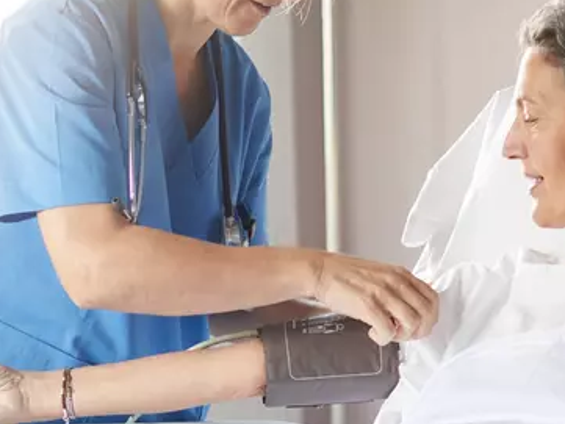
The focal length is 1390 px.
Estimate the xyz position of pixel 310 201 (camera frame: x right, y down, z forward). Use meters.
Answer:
(0.06, -0.02, 2.83)

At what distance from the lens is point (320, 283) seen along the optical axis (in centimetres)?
144

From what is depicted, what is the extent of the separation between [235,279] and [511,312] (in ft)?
0.95

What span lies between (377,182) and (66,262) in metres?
1.26

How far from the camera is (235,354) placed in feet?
5.09

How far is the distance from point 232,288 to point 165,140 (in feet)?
1.05

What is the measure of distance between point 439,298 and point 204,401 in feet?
0.98

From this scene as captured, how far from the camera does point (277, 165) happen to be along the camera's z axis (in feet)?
9.18

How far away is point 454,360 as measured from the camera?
4.67 ft

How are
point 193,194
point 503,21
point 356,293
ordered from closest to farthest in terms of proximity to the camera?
point 356,293 < point 193,194 < point 503,21

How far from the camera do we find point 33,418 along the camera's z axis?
61.0 inches

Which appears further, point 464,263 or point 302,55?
point 302,55

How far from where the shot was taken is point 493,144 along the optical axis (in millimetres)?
1701

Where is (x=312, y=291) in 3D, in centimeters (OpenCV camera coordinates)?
(3, 8, 145)

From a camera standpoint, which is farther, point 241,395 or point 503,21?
point 503,21

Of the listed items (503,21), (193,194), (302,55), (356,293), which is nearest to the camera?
(356,293)

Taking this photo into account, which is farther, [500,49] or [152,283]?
[500,49]

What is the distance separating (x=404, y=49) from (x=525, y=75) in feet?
3.72

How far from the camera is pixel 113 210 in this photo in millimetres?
1503

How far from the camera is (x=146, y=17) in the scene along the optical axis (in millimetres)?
1676

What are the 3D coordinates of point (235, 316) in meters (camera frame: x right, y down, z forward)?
(-0.06, 0.13, 1.73)

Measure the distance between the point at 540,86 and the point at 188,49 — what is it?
1.60 ft

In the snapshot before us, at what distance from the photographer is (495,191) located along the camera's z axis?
1646mm
